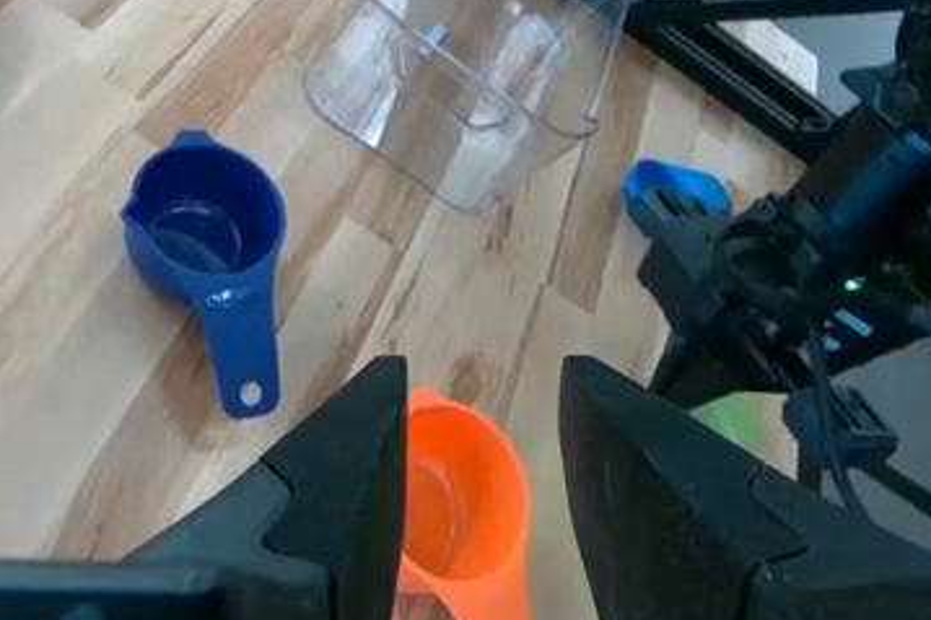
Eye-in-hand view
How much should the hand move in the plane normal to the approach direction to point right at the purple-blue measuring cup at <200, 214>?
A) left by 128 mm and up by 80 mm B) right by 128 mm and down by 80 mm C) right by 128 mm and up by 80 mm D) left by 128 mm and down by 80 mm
D
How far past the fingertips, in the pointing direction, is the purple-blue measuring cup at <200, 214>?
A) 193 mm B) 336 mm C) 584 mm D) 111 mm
B
